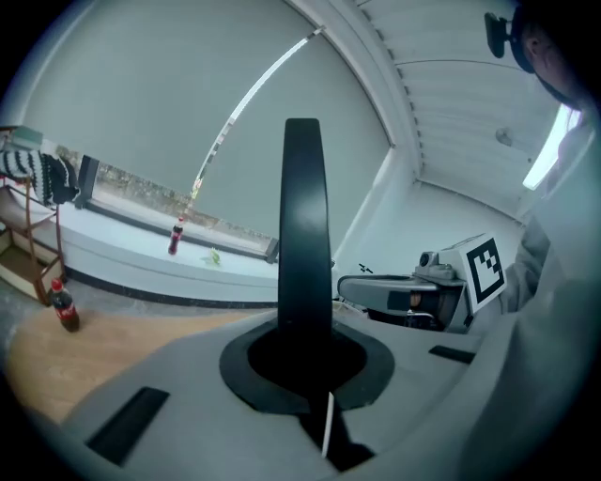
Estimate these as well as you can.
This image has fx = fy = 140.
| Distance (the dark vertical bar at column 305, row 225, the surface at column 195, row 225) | 1.37 meters |
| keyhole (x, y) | can't see any keyhole |
